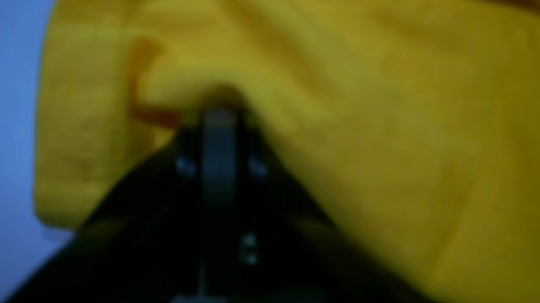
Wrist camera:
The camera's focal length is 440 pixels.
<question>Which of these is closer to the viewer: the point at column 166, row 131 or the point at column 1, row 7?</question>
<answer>the point at column 166, row 131</answer>
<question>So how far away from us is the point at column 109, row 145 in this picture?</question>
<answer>0.12 m</answer>
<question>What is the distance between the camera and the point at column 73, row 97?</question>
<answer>0.12 m</answer>
